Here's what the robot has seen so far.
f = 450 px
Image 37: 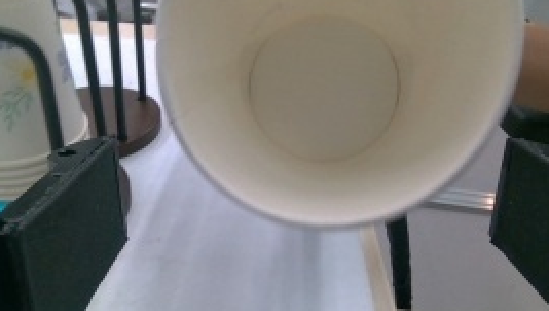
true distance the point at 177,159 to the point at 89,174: 252 mm
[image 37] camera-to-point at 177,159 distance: 334 mm
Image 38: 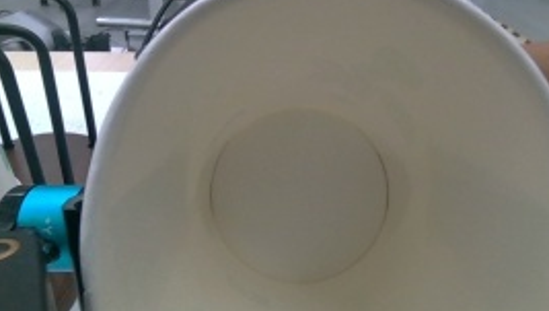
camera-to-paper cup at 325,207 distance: 115 mm
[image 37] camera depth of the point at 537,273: 89 mm
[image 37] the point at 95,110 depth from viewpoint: 274 mm
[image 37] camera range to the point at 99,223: 89 mm
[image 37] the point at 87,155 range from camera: 88 mm
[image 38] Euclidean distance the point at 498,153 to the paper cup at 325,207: 46 mm
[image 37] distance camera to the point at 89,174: 84 mm
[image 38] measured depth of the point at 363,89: 96 mm
